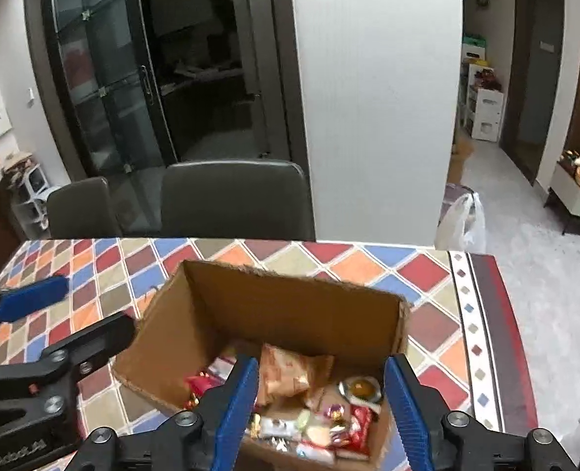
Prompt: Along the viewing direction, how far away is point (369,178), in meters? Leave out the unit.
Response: 1.26

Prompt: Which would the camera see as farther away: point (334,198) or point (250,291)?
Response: point (334,198)

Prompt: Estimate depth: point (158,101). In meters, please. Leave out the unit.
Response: 1.30

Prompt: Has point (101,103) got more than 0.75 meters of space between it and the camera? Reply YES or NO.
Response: YES

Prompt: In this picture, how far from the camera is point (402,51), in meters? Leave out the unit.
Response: 0.89

